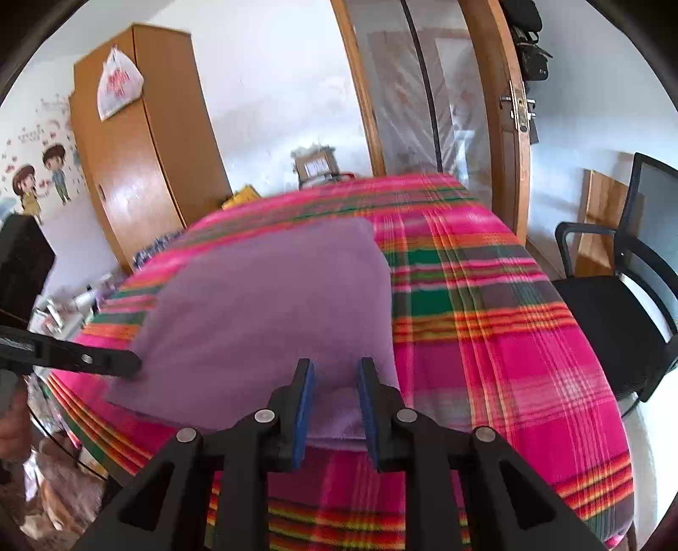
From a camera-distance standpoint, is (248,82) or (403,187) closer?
(403,187)

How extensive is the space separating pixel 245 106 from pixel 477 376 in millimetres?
1779

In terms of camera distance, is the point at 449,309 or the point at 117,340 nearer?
the point at 449,309

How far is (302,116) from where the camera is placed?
1.252m

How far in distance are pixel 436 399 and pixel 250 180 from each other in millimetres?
1758

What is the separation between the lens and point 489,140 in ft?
4.407

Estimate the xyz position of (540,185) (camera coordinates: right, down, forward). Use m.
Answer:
(1.171, -0.643, 1.048)

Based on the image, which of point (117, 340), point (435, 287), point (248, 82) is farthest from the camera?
point (248, 82)

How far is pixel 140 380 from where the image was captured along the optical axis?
0.500 feet

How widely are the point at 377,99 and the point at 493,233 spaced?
5.264 ft

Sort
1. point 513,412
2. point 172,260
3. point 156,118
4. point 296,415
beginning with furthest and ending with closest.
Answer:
point 156,118 → point 172,260 → point 513,412 → point 296,415

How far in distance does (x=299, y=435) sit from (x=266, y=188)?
5.672 ft

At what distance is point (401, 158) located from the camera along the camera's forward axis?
61.89 inches

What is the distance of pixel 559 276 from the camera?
103.3 cm

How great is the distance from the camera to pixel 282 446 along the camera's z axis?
6.9 centimetres

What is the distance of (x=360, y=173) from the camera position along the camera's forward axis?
143.1 centimetres

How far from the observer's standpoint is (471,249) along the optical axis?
0.266 m

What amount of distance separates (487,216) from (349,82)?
133.4 centimetres

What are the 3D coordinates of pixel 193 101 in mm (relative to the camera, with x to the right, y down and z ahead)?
(-905, -1228, 1087)

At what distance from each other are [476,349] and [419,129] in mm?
1779

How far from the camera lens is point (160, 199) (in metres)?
1.042

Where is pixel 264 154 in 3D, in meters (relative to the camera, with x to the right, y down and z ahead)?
(-0.461, -0.906, 1.422)

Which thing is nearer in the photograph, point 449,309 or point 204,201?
point 449,309
